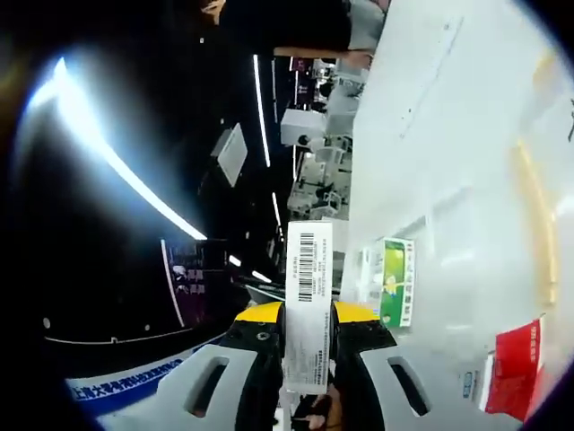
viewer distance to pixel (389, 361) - 50 millimeters
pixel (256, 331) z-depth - 74 millimeters
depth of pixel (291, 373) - 87 millimeters
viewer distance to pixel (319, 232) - 110 millimeters
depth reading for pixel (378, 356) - 51 millimeters
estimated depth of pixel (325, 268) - 103 millimeters
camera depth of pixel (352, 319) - 84 millimeters
